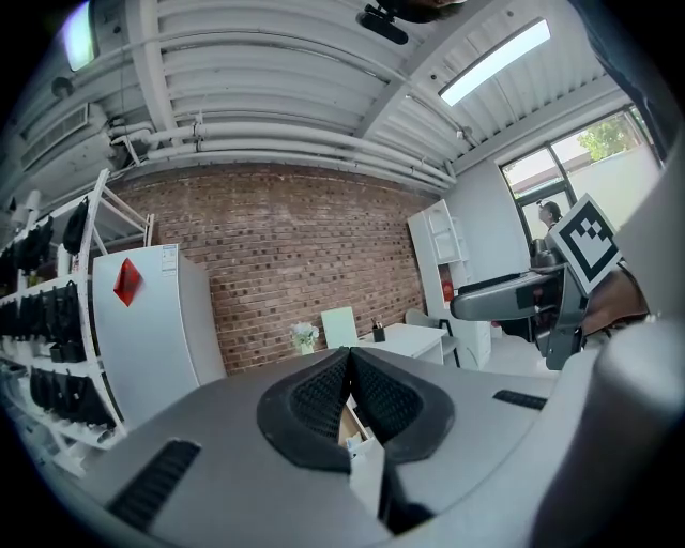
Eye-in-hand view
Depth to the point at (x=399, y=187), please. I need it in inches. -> 83.9
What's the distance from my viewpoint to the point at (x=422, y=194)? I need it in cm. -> 240.5
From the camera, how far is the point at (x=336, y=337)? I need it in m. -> 1.220
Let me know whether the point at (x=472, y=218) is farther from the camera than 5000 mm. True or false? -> false
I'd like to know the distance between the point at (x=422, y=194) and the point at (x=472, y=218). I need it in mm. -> 967
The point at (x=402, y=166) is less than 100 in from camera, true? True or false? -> true
